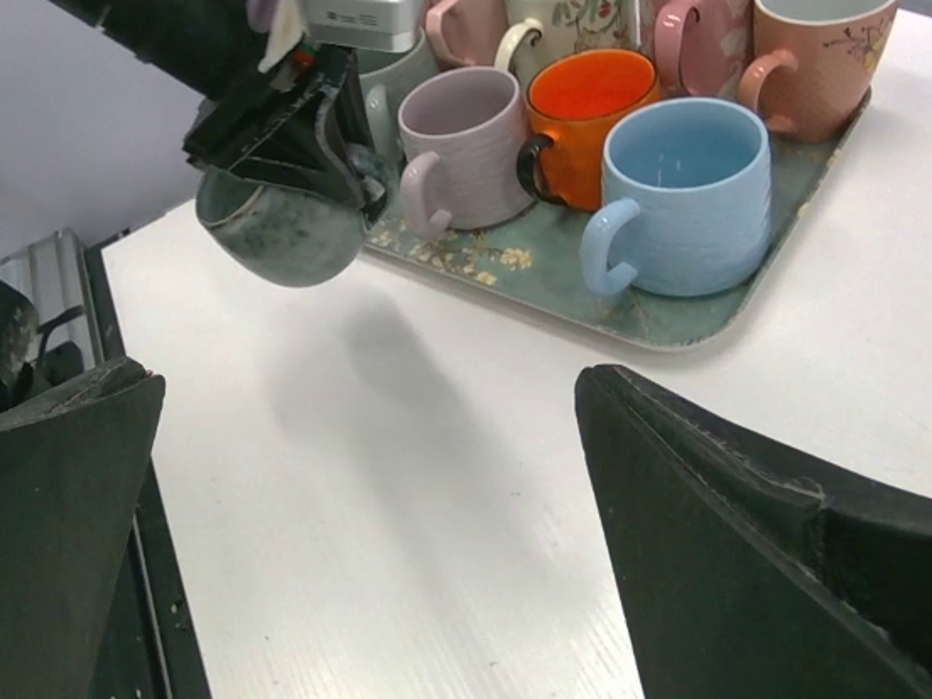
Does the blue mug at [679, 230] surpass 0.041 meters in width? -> Yes
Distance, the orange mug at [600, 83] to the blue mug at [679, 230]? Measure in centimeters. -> 15.1 centimeters
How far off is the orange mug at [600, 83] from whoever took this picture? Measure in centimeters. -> 51.7 centimeters
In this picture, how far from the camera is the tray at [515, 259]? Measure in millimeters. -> 525 millimeters
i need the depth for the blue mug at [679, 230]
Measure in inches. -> 16.4 inches
